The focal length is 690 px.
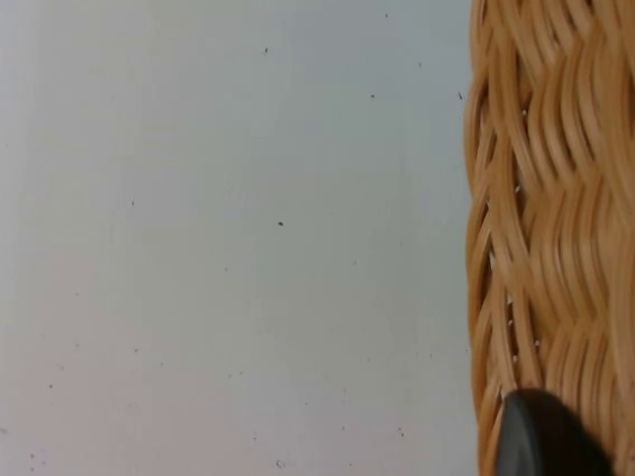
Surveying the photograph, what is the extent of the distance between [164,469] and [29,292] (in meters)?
0.071

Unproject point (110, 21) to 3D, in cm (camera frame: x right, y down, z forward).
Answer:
(-7.3, -7.7, 24.8)

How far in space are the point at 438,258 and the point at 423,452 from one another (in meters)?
0.075

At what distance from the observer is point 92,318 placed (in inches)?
8.88

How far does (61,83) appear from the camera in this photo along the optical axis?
0.777ft

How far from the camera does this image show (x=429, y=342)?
26.8cm

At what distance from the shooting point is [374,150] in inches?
10.87

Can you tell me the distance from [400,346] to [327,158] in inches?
3.07

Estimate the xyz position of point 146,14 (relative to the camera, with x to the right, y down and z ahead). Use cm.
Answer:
(-6.2, -8.2, 25.3)

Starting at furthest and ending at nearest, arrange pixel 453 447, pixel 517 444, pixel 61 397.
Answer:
pixel 453 447 → pixel 61 397 → pixel 517 444

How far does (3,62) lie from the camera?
231 mm

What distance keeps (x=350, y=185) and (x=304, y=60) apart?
0.175 ft

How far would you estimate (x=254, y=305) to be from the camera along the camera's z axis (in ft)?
0.809

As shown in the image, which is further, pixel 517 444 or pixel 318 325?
pixel 318 325

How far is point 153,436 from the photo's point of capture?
0.225 m

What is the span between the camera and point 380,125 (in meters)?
0.279
